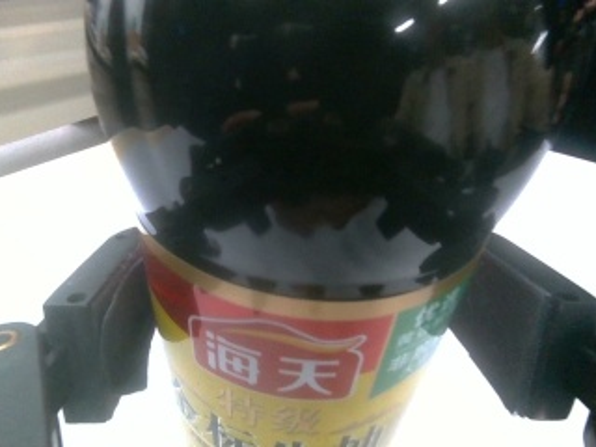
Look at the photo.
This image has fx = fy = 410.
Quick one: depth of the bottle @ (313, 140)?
Maybe 3.4 cm.

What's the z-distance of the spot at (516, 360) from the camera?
I'd say 7.9 cm.

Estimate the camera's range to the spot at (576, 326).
Its depth is about 7.3 cm.

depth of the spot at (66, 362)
Maybe 6.5 cm.

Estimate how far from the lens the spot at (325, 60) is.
It's 3.2 cm away.

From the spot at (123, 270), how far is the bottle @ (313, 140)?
Just about 5.7 cm.

